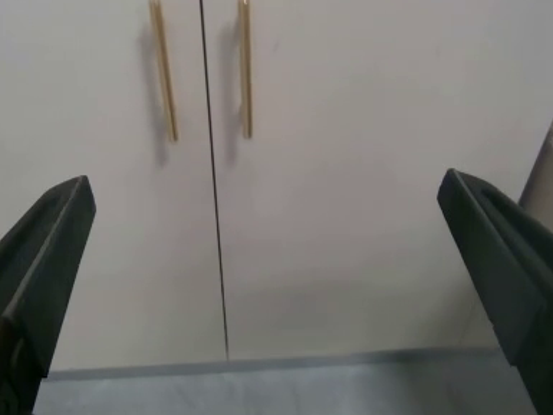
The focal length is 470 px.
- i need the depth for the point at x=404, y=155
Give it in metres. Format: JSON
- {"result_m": 0.576}
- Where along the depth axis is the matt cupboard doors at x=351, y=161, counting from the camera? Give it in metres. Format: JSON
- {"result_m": 0.570}
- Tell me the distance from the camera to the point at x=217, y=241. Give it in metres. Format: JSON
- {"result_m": 0.616}
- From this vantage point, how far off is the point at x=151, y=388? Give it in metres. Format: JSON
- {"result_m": 0.822}
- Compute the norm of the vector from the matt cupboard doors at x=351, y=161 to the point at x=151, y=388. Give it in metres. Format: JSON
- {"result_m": 0.554}
